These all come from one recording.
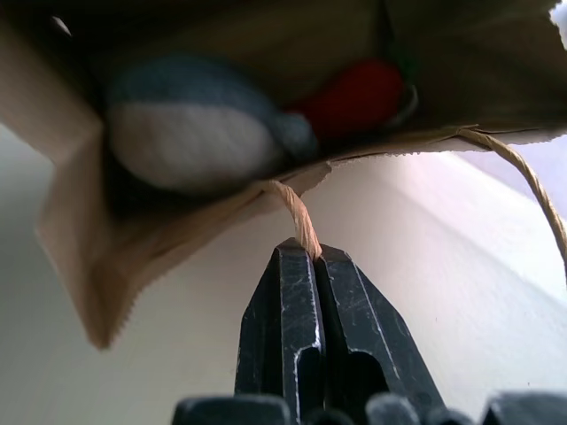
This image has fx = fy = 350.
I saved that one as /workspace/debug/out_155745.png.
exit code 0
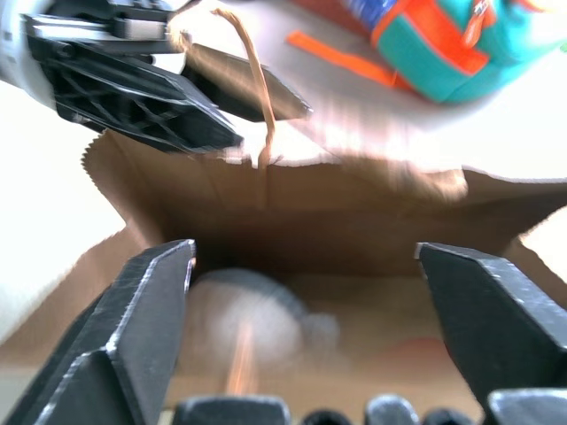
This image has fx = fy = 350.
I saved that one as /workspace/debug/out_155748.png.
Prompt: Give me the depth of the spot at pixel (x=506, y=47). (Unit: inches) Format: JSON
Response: {"answer_in": 14.6}

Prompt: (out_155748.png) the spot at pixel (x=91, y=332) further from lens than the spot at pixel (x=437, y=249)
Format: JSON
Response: {"answer": false}

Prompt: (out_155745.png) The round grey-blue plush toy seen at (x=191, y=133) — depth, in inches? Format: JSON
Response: {"answer_in": 6.0}

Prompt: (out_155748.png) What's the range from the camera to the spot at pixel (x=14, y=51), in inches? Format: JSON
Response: {"answer_in": 5.3}

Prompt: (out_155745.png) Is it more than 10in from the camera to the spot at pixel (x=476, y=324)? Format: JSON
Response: {"answer": false}

